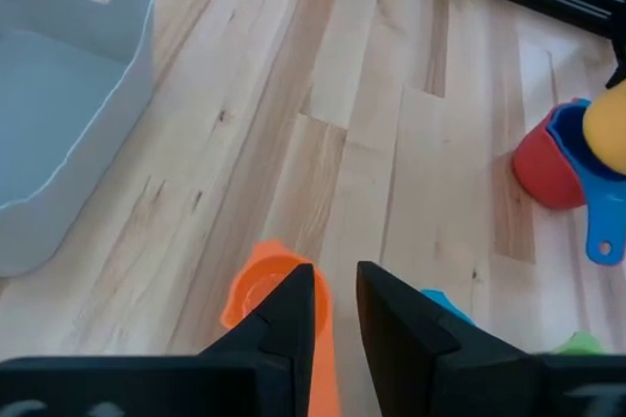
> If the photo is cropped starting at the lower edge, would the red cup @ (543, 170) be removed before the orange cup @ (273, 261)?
No
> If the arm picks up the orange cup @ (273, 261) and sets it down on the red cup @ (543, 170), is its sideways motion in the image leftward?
No
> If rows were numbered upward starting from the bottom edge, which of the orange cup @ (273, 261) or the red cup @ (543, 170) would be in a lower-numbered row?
The orange cup
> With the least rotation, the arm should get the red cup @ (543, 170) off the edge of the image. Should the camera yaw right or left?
Left
